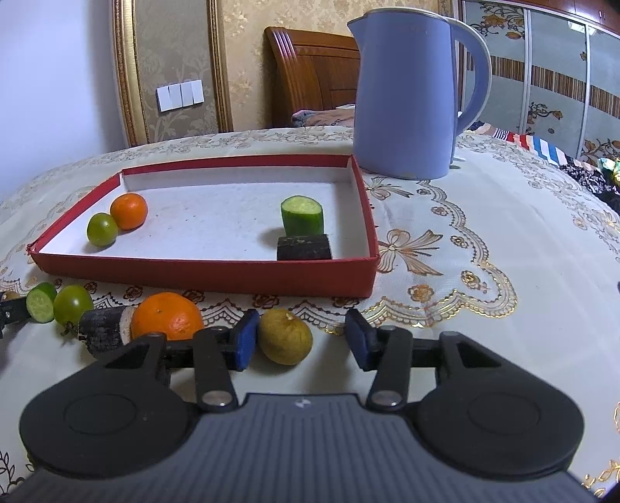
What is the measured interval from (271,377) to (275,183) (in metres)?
0.24

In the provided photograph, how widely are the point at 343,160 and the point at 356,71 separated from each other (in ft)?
4.38

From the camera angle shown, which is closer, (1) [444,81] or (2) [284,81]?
(1) [444,81]

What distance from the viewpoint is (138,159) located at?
19.61 inches

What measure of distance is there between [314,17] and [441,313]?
1.52m

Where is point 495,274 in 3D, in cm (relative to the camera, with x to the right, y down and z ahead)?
(15.5, 2.4, 19.3)

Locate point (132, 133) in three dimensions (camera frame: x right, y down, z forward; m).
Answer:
(-0.571, -0.373, 0.795)

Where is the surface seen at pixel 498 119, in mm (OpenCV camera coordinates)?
(2299, -1471, 2585)

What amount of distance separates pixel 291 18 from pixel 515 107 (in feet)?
9.30

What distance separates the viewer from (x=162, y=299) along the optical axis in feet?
0.48

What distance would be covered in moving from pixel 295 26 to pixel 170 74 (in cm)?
67.1

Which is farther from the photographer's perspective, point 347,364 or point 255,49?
point 255,49

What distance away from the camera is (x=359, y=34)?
0.31m

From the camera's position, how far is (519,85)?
216.6 cm

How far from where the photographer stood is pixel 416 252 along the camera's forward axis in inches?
8.71

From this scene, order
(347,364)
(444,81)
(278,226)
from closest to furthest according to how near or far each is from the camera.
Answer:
1. (347,364)
2. (278,226)
3. (444,81)

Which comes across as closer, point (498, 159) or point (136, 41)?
point (498, 159)

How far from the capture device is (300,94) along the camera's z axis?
3.672ft

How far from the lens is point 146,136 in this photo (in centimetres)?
83.6

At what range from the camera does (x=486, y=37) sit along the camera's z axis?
7.117 feet

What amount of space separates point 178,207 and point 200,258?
110 mm

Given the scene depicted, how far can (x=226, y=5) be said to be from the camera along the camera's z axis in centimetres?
82.6

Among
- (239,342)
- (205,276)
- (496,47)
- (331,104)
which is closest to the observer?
(239,342)
